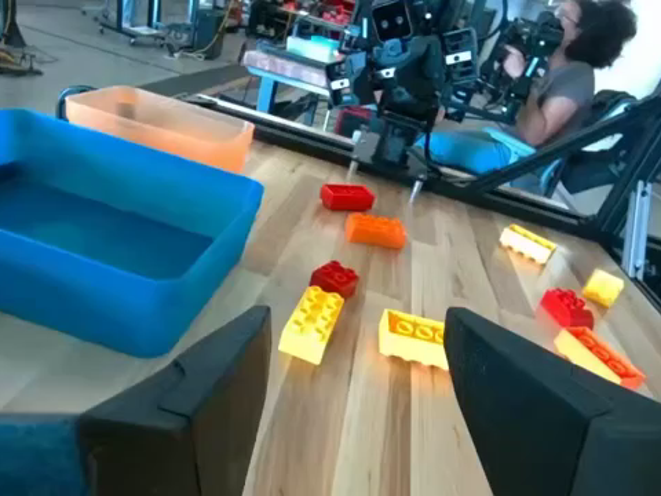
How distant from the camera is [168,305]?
0.841ft

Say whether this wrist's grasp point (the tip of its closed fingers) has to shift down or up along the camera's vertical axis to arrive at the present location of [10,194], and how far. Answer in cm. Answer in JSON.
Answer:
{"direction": "up", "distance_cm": 6.8}

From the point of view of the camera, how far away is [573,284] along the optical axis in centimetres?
54.6

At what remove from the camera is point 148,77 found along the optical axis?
132.94 inches

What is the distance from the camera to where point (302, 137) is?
2.463ft

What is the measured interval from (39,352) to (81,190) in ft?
0.720

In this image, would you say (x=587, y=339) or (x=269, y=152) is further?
(x=269, y=152)

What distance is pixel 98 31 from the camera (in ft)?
14.197

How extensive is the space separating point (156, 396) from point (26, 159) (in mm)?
466

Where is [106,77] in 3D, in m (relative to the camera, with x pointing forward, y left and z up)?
(3.137, 1.589, 1.207)

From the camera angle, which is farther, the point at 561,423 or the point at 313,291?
the point at 313,291

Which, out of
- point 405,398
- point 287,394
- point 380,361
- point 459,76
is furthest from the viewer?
point 459,76

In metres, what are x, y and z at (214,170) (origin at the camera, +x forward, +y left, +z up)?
(0.406, 0.106, 0.071)

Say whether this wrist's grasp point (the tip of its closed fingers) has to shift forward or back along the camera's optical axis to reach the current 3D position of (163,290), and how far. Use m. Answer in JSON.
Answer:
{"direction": "forward", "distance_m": 0.135}

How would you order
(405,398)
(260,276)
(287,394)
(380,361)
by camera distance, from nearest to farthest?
1. (287,394)
2. (405,398)
3. (380,361)
4. (260,276)

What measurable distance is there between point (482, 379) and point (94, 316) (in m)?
0.247

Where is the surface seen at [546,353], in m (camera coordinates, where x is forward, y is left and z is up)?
(0.080, -0.039, -0.019)

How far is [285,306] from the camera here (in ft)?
1.194

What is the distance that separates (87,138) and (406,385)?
1.196 ft

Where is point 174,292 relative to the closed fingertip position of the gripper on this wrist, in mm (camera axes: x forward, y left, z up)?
(142, 97, -5)

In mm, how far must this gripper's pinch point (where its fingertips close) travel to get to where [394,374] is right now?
231

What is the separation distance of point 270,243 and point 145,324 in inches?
7.83

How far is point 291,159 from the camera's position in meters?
0.689

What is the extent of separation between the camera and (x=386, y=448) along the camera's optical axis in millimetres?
268

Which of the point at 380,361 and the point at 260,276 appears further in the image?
the point at 260,276

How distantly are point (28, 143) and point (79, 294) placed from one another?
254 mm

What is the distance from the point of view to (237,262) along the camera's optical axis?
40.0cm
